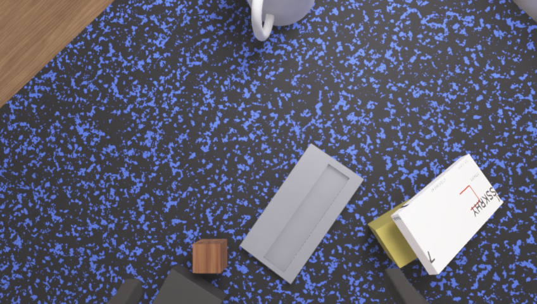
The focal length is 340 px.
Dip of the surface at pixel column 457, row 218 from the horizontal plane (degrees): 33
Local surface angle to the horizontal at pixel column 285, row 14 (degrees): 88
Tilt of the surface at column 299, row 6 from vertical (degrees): 2
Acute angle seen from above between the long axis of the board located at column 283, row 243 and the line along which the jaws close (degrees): 52
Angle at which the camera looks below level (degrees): 82
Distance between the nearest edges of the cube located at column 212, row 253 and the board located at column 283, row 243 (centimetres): 1.7
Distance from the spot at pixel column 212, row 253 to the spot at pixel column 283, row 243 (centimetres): 8.0
